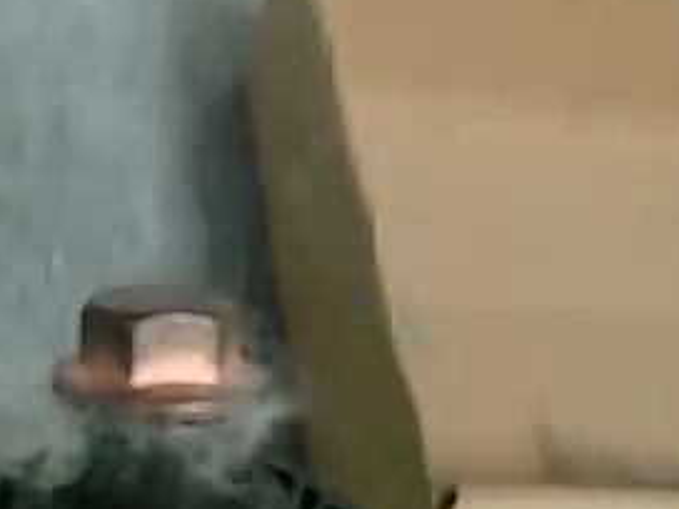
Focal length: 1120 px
Of the copper bolt located at x=163, y=348 and the spot at pixel x=400, y=477, the camera is closer to the copper bolt located at x=163, y=348.
Comparing the spot at pixel x=525, y=378 and the spot at pixel x=43, y=358, the more distant object is the spot at pixel x=525, y=378.
The spot at pixel x=113, y=260 appears at a camera distance of 0.248 m.
From the lens, the spot at pixel x=180, y=88 is about 0.296 m away.
The distance from the camera to the spot at pixel x=560, y=387 is 0.263 m.
The z-distance from the camera to the spot at pixel x=253, y=66 is 0.296 m.
Going straight from the copper bolt located at x=163, y=348 to the spot at pixel x=560, y=387 covers 0.165 m.
